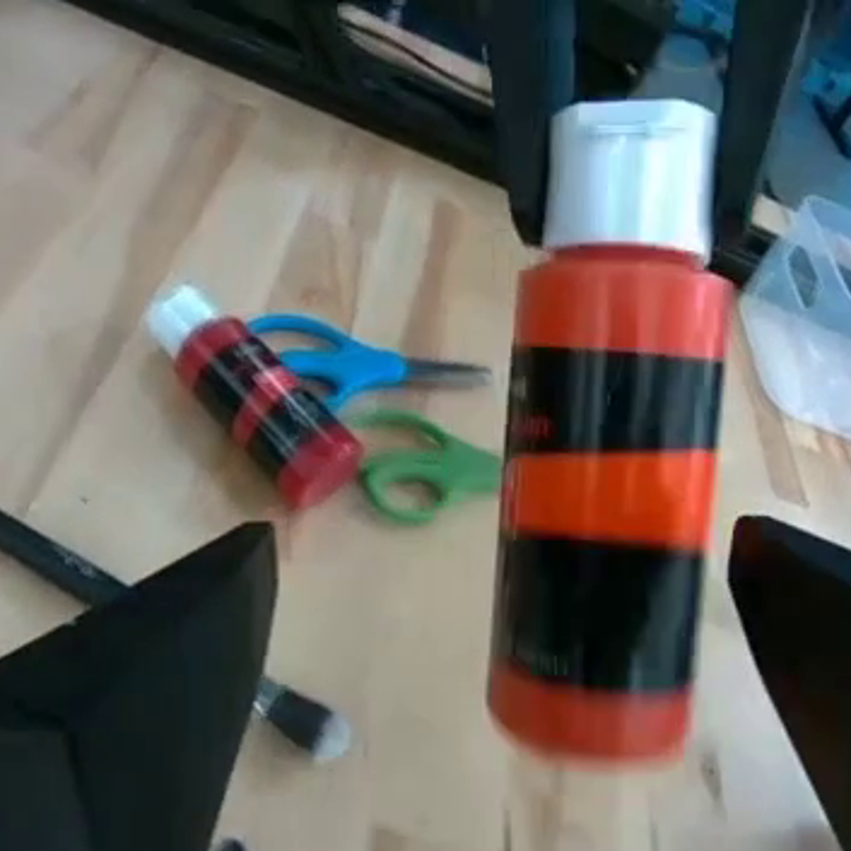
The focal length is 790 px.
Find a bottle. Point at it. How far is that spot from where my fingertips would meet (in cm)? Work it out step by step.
Where the fingertips would meet: pixel (526, 561), depth: about 10.9 cm
Bottle: pixel (623, 302), depth: about 11.1 cm
Forward = object depth - fingertip depth = 11.1 - 10.9 = 0.2 cm
Right of the fingertips: about 1.4 cm
Down from the fingertips: about -3.6 cm
Straight-line distance = sqrt(forward^2 + right^2 + down^2) = sqrt(0.2^2 + 1.4^2 + (-3.6)^2) = 3.9 cm
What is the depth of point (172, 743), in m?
0.075
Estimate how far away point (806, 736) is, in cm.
9.1
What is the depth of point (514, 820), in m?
0.253
